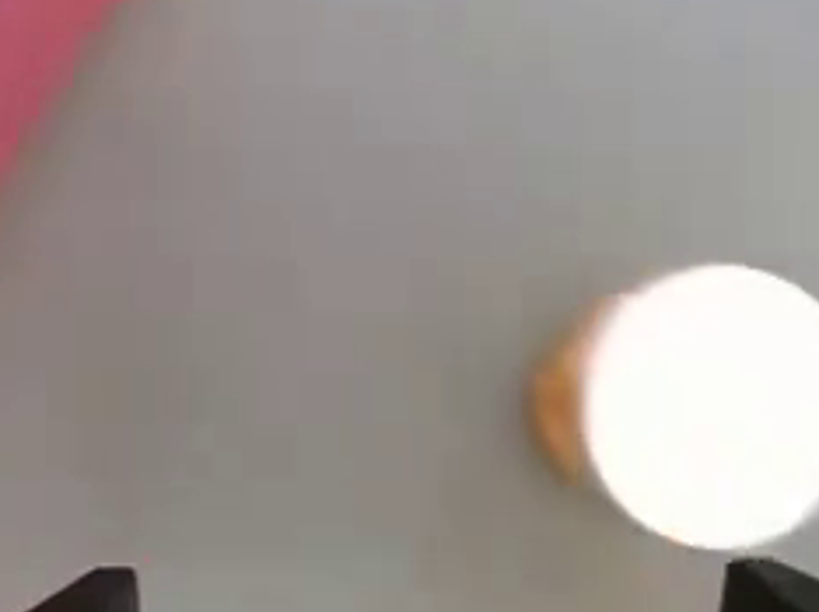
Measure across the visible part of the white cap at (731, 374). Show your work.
Actual size ≈ 4.5 cm
Edge pixels: (671, 536), (768, 277)
Size in the image = √((768 - 671)² + (536 - 277)²) = 277 px
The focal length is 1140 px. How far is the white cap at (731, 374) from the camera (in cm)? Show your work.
Depth = focal length × actual size / size in the image = 1140 × 4.5 / 277 = 18.5 cm
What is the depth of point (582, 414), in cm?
18.8
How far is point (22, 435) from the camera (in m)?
0.250
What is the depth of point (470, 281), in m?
0.248
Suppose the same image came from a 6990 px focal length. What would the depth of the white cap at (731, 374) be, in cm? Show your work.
Depth = focal length × actual size / size in the image = 6990 × 4.5 / 277 = 113.6 cm
